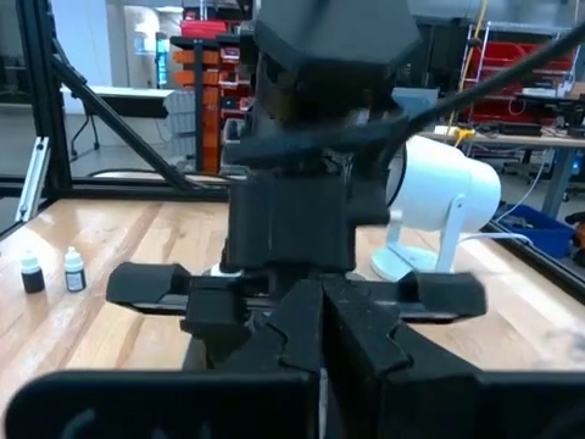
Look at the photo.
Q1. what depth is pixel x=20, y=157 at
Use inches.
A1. around 115.9in

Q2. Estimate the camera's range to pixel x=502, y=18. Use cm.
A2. around 415.2cm

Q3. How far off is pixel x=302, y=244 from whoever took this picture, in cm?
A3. around 14.8cm

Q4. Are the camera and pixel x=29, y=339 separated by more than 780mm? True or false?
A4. false

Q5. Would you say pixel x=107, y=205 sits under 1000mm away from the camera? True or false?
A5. true

